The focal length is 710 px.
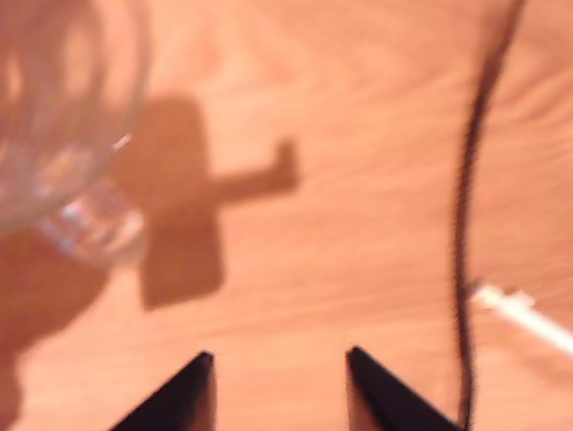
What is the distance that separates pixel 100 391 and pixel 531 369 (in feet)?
0.650

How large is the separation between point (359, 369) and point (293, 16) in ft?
0.581

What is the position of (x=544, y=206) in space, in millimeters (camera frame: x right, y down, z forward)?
(118, -4, 331)

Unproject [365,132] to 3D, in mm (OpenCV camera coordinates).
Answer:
(31, -33, 282)

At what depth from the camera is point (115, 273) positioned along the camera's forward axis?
0.232 meters

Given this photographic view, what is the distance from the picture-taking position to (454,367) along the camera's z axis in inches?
12.00

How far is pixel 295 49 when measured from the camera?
0.267 m

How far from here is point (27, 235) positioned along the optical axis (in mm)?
218

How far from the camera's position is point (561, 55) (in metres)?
0.337

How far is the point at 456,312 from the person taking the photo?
30.5 cm

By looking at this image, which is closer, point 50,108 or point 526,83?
point 50,108

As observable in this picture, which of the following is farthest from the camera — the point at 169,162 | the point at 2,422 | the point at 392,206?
the point at 392,206

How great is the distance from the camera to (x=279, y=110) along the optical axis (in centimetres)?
26.3

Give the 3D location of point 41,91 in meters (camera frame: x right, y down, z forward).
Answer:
(-0.077, -0.039, 0.221)

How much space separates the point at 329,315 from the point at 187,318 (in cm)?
5.9

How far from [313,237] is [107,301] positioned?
82 mm

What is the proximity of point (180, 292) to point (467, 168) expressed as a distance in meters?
0.138

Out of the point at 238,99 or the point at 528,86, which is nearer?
the point at 238,99

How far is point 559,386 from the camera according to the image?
0.336 m

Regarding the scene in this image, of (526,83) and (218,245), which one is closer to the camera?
(218,245)

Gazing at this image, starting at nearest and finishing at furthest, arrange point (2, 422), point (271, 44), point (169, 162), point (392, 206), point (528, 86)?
point (2, 422) < point (169, 162) < point (271, 44) < point (392, 206) < point (528, 86)

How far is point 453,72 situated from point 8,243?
193 mm

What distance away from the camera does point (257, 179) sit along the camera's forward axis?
25.8cm
